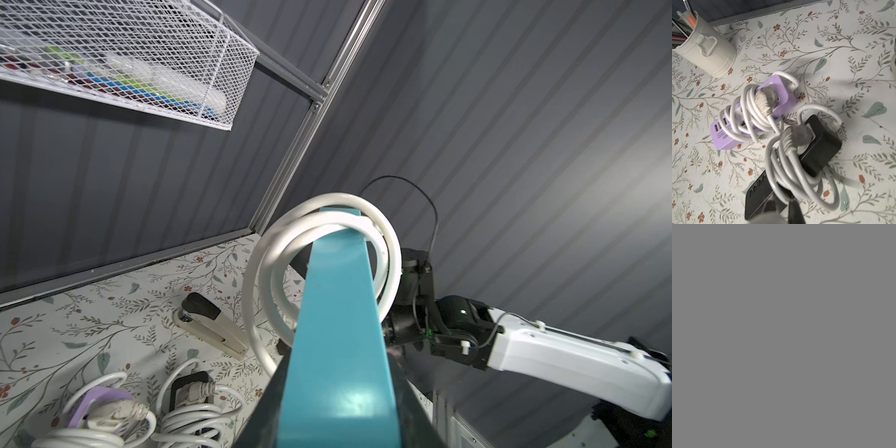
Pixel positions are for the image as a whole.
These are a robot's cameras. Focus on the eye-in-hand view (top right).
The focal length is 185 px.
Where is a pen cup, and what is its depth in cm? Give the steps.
Position in the image: (705, 50)
Opposite edges: (689, 35), (731, 66)
Size in pixels = √((731 - 689)² + (66 - 35)²) = 52 px
True size ≈ 10.7 cm
Distance = focal length · true size / size in pixels = 185 · 10.7 / 52 = 38.1 cm
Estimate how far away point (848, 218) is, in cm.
22.8
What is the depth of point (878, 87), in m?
0.26
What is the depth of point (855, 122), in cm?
26.1
